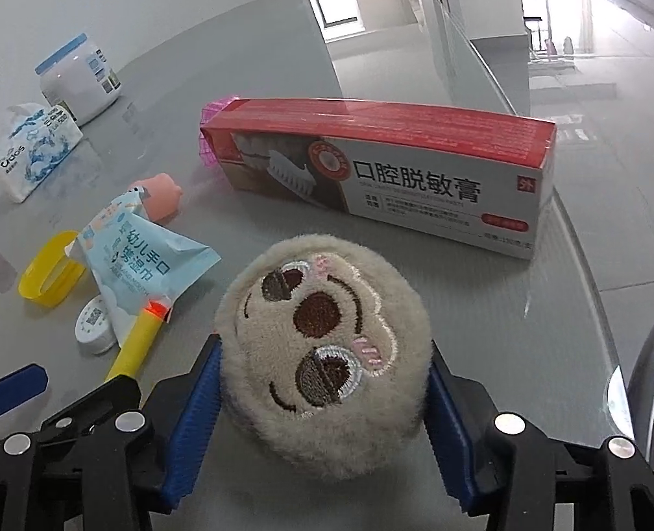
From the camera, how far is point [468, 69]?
30.5 cm
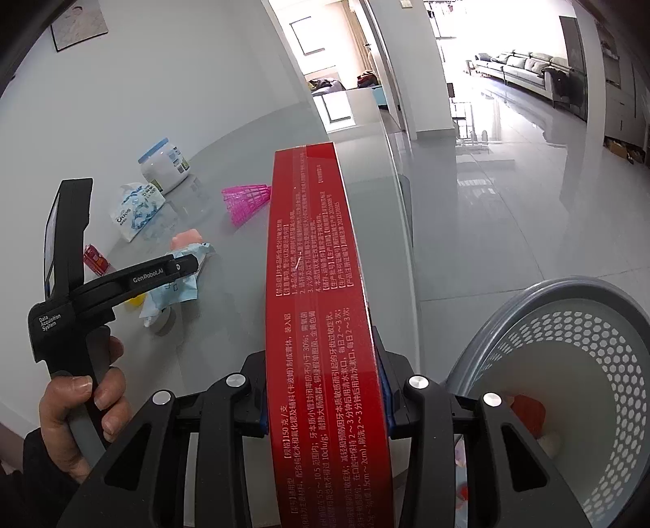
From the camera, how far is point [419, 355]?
13.7 cm
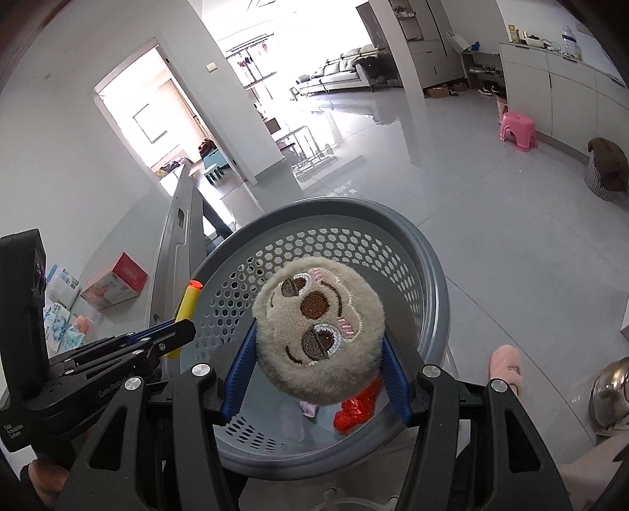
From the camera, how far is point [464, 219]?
103.6 cm
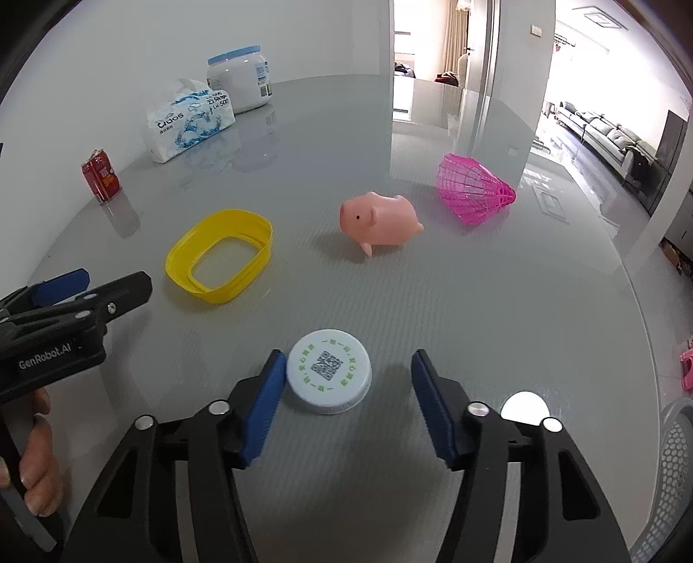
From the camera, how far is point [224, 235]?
18.8 cm
